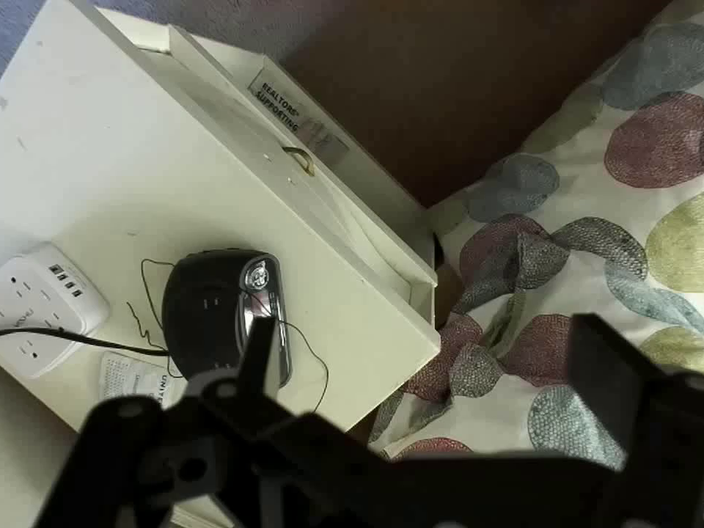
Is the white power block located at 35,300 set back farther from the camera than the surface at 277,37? Nope
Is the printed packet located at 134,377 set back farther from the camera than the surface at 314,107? Nope
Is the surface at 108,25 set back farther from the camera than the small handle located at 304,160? Nope
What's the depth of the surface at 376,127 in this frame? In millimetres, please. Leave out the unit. 1093
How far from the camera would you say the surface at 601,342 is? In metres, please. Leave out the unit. 0.142
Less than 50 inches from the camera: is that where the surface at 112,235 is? Yep
